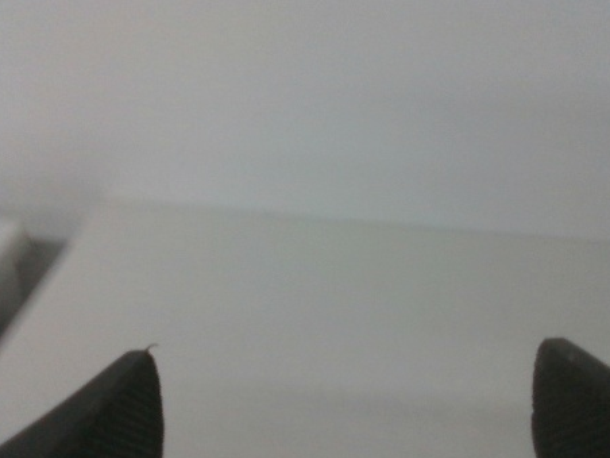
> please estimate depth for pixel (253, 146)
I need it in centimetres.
about 61.3 centimetres
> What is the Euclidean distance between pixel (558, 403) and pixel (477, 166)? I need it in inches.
about 21.5 inches
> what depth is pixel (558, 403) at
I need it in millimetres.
about 104 millimetres
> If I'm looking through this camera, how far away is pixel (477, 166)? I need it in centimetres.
about 62.4 centimetres
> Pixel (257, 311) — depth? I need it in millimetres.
about 510 millimetres
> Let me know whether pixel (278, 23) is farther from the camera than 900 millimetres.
no
